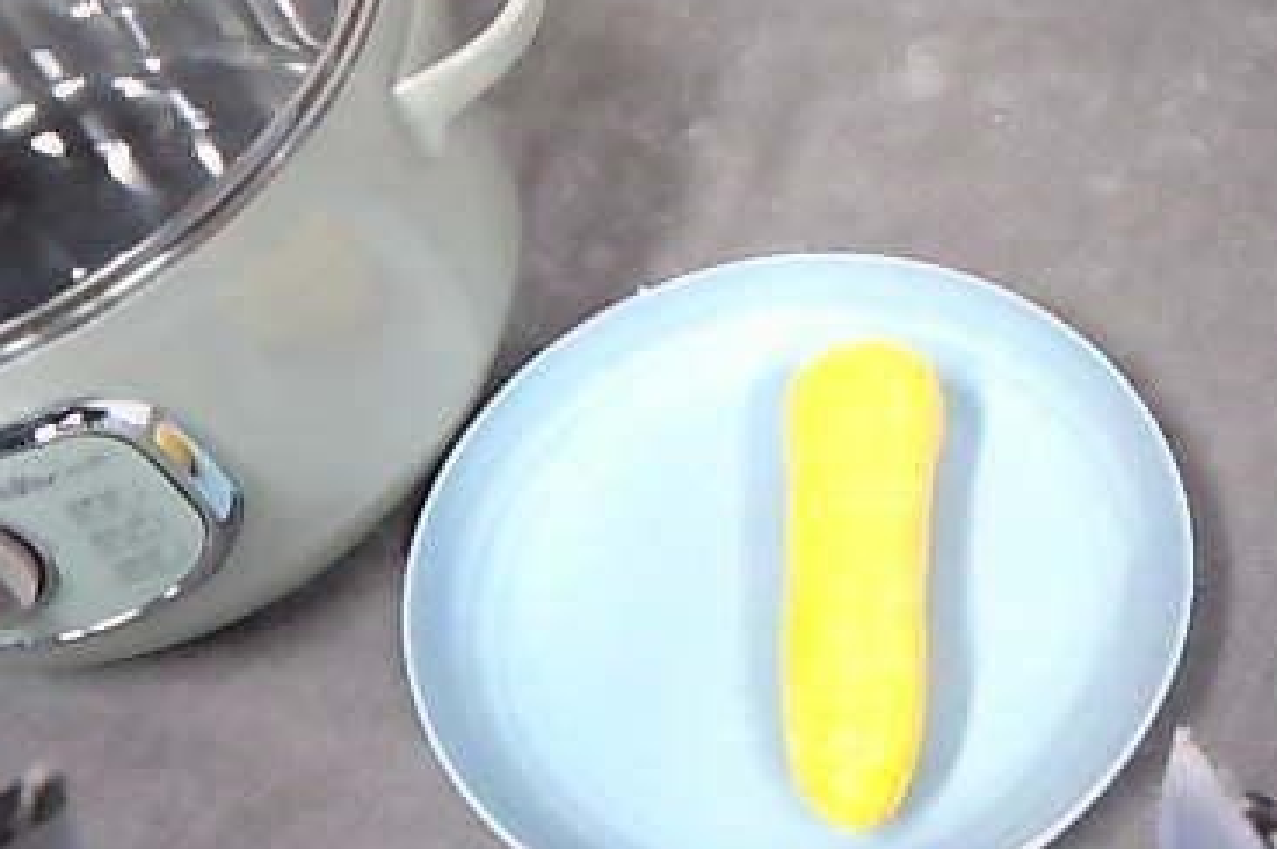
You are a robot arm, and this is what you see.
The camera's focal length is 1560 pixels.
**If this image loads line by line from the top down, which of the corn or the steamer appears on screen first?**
The steamer.

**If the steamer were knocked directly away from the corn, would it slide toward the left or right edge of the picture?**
Left.

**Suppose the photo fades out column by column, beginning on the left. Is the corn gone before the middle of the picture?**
No.

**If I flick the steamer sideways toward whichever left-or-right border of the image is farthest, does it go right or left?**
Right.

